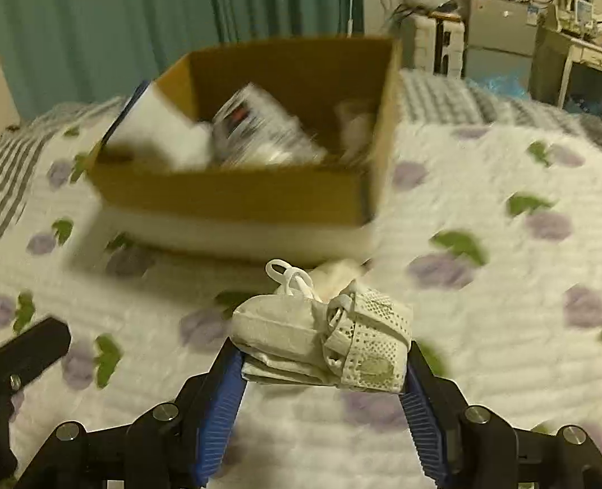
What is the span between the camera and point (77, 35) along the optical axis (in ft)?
2.66

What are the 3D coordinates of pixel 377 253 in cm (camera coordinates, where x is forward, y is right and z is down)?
(25.5, 5.7, 0.6)

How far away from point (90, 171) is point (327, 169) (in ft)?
0.56

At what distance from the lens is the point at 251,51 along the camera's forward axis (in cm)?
29.2

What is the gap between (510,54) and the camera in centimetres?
130.7

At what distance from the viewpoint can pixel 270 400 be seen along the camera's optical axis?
188 mm

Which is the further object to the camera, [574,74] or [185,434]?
[574,74]

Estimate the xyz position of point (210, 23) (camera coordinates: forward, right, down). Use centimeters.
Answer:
(167.0, -54.0, -128.1)

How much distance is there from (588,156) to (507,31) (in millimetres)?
1512

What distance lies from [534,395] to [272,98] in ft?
1.11

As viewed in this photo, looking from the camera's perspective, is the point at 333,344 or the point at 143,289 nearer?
the point at 333,344

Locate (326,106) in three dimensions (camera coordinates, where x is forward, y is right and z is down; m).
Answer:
(0.326, 0.024, -0.137)

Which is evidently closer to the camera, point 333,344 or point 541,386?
point 333,344

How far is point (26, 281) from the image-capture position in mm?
273

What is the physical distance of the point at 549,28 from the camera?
1.27 meters

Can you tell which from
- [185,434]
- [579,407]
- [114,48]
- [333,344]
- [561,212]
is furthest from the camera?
[114,48]

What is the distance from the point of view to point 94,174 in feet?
0.69

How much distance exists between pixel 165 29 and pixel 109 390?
63.79 inches

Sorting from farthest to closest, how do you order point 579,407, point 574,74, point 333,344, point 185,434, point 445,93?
point 574,74 → point 445,93 → point 579,407 → point 333,344 → point 185,434

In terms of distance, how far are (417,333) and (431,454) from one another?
13.8 centimetres

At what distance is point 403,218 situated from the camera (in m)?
0.27

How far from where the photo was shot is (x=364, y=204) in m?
0.18

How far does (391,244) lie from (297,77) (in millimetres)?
183
